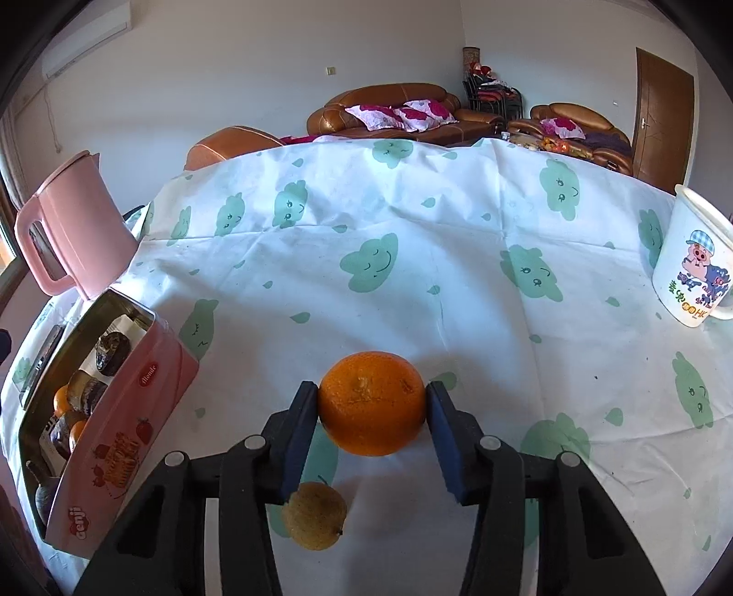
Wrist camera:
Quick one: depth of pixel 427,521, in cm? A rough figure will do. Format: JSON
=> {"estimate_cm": 9}
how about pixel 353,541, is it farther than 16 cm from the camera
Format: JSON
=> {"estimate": false}
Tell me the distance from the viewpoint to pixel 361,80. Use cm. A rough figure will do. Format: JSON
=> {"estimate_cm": 217}
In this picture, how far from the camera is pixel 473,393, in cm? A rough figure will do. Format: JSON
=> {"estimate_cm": 13}
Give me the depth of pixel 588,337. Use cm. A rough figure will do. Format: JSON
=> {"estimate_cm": 14}
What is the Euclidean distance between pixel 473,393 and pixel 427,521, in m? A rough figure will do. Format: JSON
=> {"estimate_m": 0.07}
